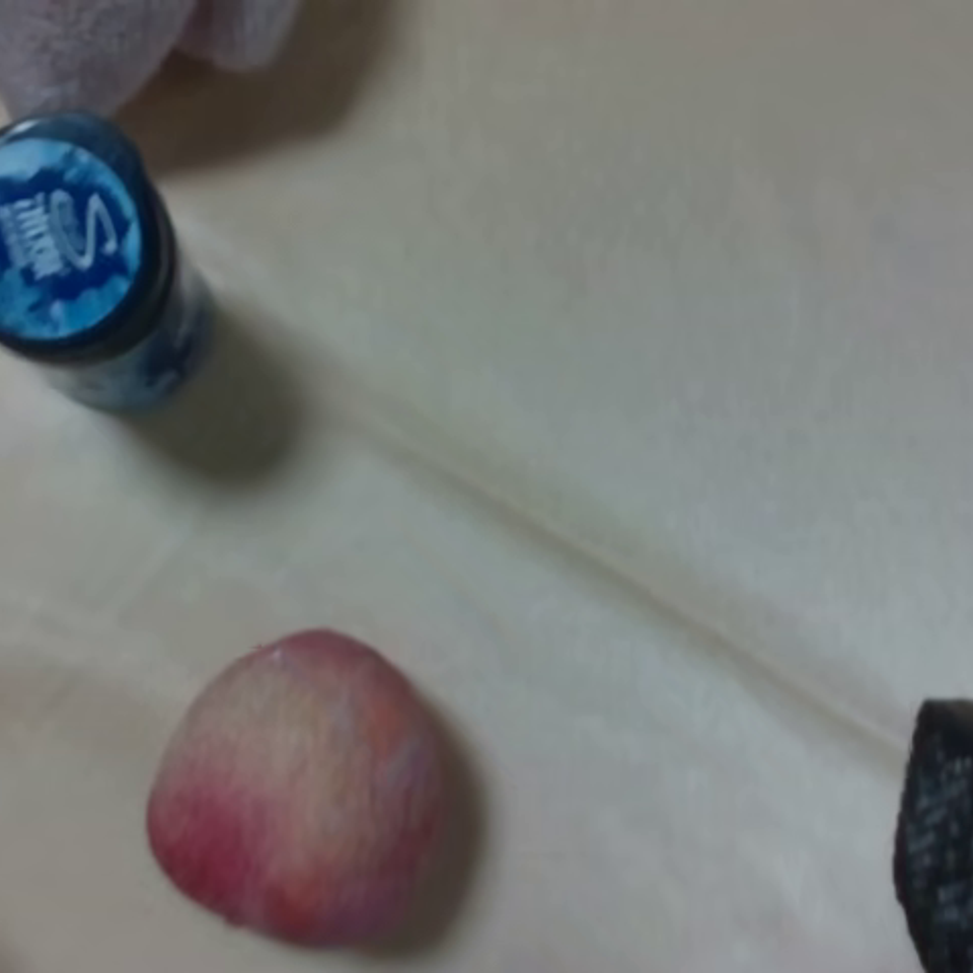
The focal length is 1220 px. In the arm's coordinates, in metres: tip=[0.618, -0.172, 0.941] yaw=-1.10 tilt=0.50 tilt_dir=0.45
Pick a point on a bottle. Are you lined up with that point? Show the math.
Bottle: at (59, 246)
Going straight down, the gripper lands at: (399, 702)
Offset right in the image: about -0.070 m
Offset up in the image: about 0.096 m
Image right, in the arm's axes = (cos(yaw), sin(yaw)) = (cos(-1.10), sin(-1.10)) = (0.454, -0.891)
Image up, in the arm's axes = (-sin(yaw), cos(yaw)) = (0.891, 0.454)
Move = offset right * image right + offset up * image up = -0.070 * (0.454, -0.891) + 0.096 * (0.891, 0.454) = (0.054, 0.106) m
Target = tip + move = (0.618, -0.172) + (0.054, 0.106) = (0.672, -0.066) m
Length of the move = sqrt(0.054^2 + 0.106^2) = 0.119 m
Lined up (within 0.02 m)? 0.119 >= 0.02, so no
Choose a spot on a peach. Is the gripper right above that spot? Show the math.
Peach: at (301, 787)
Going straight down, the gripper lands at: (399, 702)
Offset right in the image: about -0.022 m
Offset up in the image: about -0.017 m
Image right, in the arm's axes = (cos(yaw), sin(yaw)) = (cos(-1.10), sin(-1.10)) = (0.454, -0.891)
Image up, in the arm's axes = (-sin(yaw), cos(yaw)) = (0.891, 0.454)
Move = offset right * image right + offset up * image up = -0.022 * (0.454, -0.891) + (-0.017) * (0.891, 0.454) = (-0.025, 0.012) m
Target = tip + move = (0.618, -0.172) + (-0.025, 0.012) = (0.593, -0.160) m
Length of the move = sqrt((-0.025)^2 + 0.012^2) = 0.028 m
Lined up (within 0.02 m)? 0.028 >= 0.02, so no
